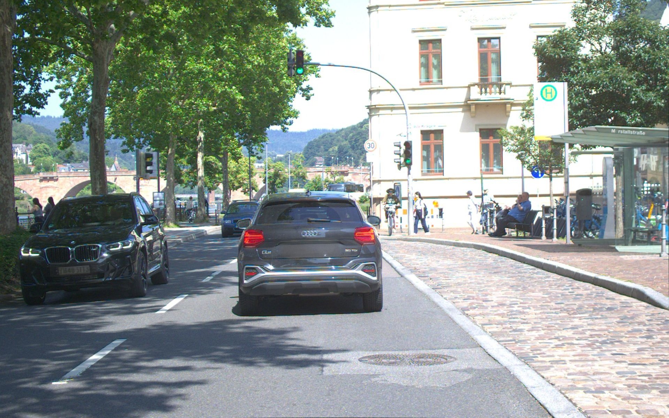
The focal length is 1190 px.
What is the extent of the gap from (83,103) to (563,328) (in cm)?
5067

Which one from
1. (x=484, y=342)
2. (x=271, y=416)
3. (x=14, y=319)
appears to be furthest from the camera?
(x=14, y=319)

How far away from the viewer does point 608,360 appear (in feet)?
32.7

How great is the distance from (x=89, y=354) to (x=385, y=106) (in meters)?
44.4

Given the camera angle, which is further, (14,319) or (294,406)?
(14,319)

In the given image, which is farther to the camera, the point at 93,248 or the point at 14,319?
the point at 93,248

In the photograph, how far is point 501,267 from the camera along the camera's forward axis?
21953mm

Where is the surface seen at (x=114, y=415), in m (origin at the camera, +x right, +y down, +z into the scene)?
(-1.49, 1.44, 8.20)

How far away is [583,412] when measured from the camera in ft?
25.4

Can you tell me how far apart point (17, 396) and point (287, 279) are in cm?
492

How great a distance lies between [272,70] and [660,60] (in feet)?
108

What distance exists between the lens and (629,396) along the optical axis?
27.3 feet

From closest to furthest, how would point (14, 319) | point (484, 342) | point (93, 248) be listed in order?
point (484, 342)
point (14, 319)
point (93, 248)

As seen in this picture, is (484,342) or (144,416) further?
(484,342)

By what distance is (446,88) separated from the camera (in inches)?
2158

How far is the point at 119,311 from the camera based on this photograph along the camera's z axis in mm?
16326

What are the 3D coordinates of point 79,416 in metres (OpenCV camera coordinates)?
(-1.74, 1.45, 8.21)

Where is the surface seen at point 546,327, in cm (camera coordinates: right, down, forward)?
(222, 127, 1238)

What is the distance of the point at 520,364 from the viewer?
9969 millimetres

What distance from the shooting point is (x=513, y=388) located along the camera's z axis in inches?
347

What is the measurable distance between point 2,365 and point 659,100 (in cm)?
2112

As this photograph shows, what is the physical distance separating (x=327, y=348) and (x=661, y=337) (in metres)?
3.18

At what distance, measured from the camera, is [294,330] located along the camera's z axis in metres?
13.0
